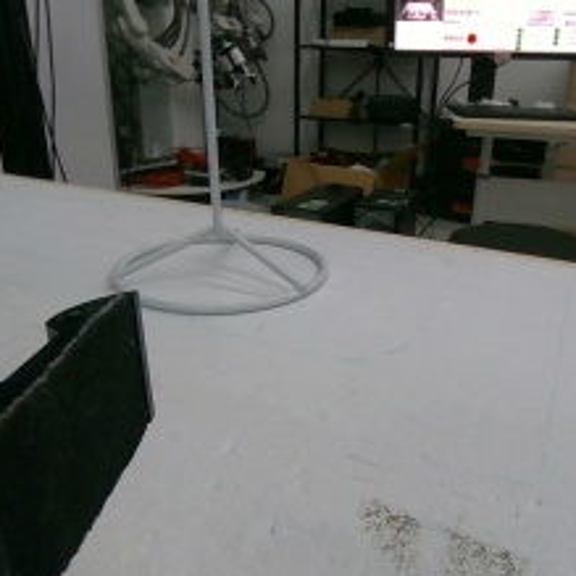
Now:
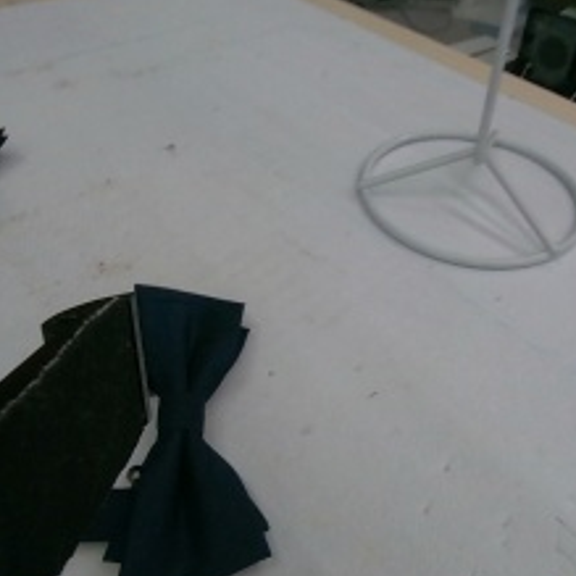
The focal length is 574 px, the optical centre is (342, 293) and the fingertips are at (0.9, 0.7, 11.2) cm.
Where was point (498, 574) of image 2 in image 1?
[301, 512]
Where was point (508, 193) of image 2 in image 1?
[263, 262]
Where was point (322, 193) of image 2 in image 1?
[73, 292]
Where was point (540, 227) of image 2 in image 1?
[293, 278]
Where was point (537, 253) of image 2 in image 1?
[290, 293]
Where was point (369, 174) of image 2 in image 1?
[122, 272]
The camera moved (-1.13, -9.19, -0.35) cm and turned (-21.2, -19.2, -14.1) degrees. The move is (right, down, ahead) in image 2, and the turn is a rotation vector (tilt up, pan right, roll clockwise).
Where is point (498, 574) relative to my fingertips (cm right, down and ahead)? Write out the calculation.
Same point in image 1: (301, 512)
Lens distortion: small
Corrected for the turn = (301, 512) rotated by (21.2, 19.2, 14.1) degrees = (469, 300)
Shift in y = 300 - 574 = -274 px
Pixels from centre = 300 - 293 = 7 px
Depth = (focal length × move down - pixels from centre × move ahead) / shift = (574 × (-9.19) - 7 × (-0.35)) / (-274) = (-5275.06 - (-2.45)) / (-274) = -5272.61 / (-274) = 19.2 cm
Right of the camera = (x - centre x) × depth / focal length = (498 - 342) × 19.2 / 574 = 5.2 cm
Down from the camera = (y - centre y) × depth / focal length = (574 - 293) × 19.2 / 574 = 9.4 cm
Offset = (right, down, depth) - fingertips = (5.2, 9.4, 19.2) - (0.9, 0.7, 11.2) = (4.3, 8.7, 8.0) cm
Would closing now pinch that exact spot? no
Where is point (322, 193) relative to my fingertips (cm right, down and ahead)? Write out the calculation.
Same point in image 1: (73, 292)
Lens distortion: small
Corrected for the turn = (73, 292) rotated by (21.2, 19.2, 14.1) degrees = (304, 36)
Shift in y = 36 - 193 = -157 px
Pixels from centre = 36 - 293 = -257 px
Depth = (focal length × move down - pixels from centre × move ahead) / shift = (574 × (-9.19) - (-257) × (-0.35)) / (-157) = (-5275.06 - 89.95) / (-157) = -5365.01 / (-157) = 34.2 cm
Right of the camera = (x - centre x) × depth / focal length = (322 - 342) × 34.2 / 574 = -1.2 cm
Down from the camera = (y - centre y) × depth / focal length = (193 - 293) × 34.2 / 574 = -6.0 cm
Offset = (right, down, depth) - fingertips = (-1.2, -6.0, 34.2) - (0.9, 0.7, 11.2) = (-2.1, -6.7, 23.0) cm
Would closing now pinch that exact spot? no
